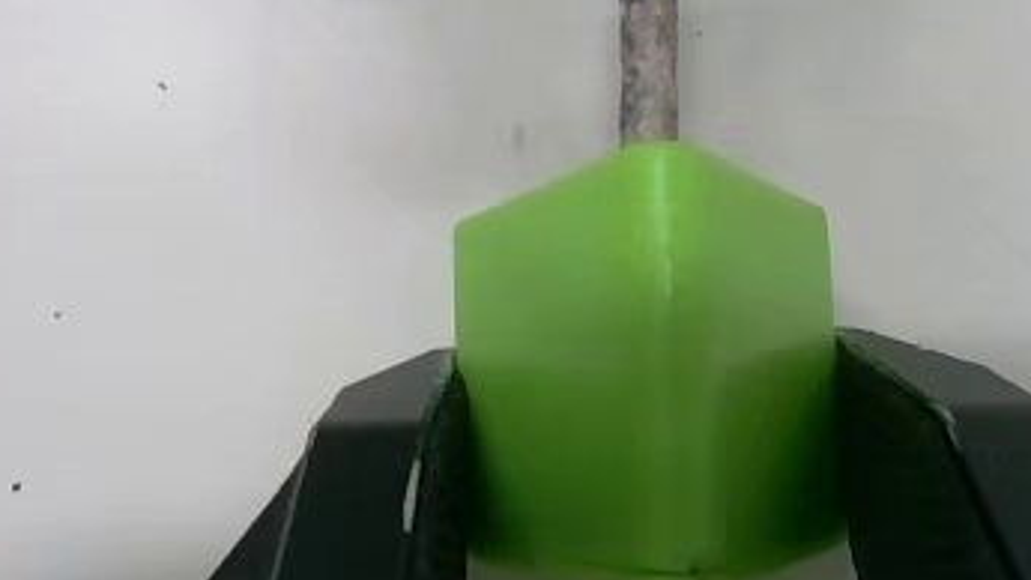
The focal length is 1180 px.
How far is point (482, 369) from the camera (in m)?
0.09
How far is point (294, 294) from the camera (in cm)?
10.4
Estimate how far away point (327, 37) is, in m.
0.11
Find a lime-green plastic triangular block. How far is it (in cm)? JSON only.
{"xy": [644, 369], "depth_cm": 7.8}
